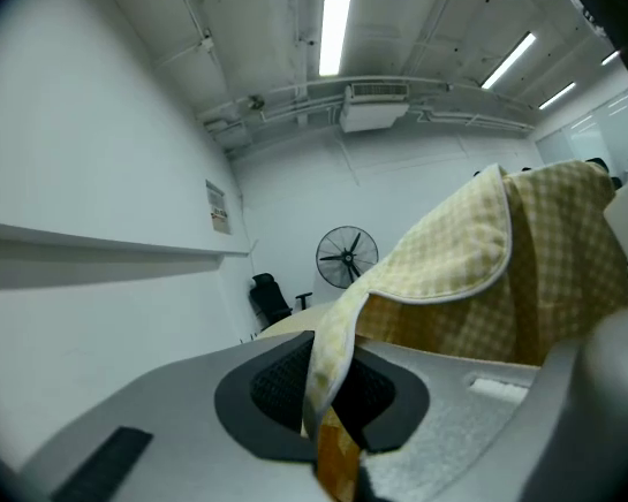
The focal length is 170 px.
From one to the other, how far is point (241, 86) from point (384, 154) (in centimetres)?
232.7

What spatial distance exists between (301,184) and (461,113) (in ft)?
10.66

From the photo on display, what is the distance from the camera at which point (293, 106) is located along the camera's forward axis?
188.1cm

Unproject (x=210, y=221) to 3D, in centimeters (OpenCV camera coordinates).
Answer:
(-96.1, -26.4, 147.2)

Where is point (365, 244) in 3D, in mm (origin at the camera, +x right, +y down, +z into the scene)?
(657, -77, 2154)

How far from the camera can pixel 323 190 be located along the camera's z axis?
2487 mm

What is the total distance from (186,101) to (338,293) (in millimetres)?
2977

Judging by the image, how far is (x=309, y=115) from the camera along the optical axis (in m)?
2.28

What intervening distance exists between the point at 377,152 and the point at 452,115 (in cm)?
165.6

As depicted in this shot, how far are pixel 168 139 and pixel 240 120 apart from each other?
1.15 metres

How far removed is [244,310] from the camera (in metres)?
1.85

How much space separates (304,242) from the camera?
8.006 feet

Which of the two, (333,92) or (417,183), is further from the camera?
(417,183)

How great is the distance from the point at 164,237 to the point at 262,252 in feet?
5.08

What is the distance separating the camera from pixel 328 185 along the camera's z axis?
2.49 metres

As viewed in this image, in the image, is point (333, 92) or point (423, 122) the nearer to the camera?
point (333, 92)

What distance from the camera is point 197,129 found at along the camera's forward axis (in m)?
1.46

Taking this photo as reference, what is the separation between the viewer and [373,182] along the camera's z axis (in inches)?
99.80

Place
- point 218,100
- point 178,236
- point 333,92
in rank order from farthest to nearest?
point 333,92, point 218,100, point 178,236

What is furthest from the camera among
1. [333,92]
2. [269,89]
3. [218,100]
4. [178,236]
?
[333,92]

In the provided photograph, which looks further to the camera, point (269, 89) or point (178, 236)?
point (269, 89)

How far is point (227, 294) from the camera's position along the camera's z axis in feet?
5.38

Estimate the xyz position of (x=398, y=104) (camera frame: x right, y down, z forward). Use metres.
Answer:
(1.202, -2.100, 1.874)
